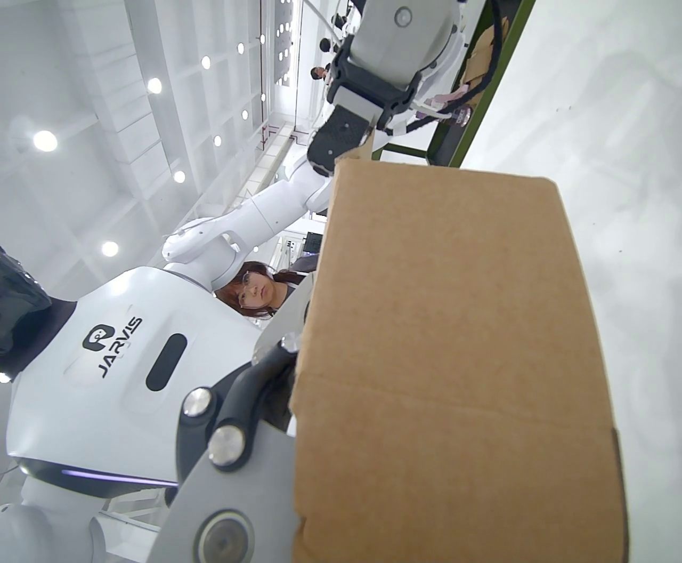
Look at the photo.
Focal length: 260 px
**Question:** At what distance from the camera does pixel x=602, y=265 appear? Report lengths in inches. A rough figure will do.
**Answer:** 9 in

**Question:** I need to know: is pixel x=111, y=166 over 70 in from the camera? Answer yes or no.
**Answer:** Yes

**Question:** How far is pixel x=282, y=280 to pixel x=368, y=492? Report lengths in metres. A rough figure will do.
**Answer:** 1.00 m

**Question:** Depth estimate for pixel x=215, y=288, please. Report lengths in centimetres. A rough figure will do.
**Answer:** 52 cm

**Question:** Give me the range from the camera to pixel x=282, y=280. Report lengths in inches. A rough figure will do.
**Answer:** 40 in

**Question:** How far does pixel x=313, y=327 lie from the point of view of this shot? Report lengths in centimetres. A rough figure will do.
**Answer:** 6 cm

